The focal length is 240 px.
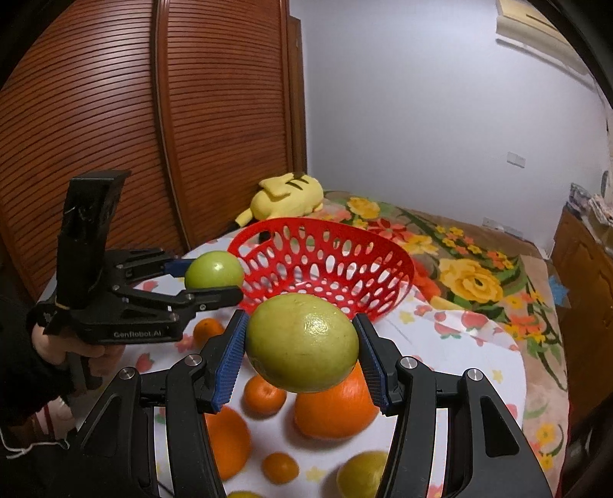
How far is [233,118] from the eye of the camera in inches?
33.88

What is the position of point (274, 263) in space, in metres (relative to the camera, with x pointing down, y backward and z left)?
(0.016, -0.374, 0.041)

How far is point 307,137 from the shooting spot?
216.4 centimetres

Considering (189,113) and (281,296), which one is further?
(189,113)

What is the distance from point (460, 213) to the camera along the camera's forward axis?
166.9 centimetres

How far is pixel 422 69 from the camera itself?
1224mm

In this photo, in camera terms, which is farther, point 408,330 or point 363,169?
point 363,169

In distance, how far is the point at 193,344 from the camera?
293mm

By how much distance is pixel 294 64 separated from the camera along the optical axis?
99.0 centimetres

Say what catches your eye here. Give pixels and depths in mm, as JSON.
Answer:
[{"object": "basket", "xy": [326, 264], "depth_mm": 400}, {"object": "floral bedspread", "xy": [471, 276], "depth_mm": 769}, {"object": "apple", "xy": [213, 270], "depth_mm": 190}, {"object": "yellow-green round fruit", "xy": [303, 343], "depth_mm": 89}, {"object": "slatted wooden wardrobe", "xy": [115, 134], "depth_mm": 518}]

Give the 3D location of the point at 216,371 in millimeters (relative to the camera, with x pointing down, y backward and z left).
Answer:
(41, -72, 29)

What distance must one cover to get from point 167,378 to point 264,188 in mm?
1051

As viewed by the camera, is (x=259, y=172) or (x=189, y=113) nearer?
(x=189, y=113)

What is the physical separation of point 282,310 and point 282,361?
2.3 centimetres

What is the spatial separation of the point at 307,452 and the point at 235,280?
192 mm

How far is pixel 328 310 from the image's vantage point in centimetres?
10.2

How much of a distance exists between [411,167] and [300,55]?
1.40 m

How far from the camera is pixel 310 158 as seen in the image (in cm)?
227.3
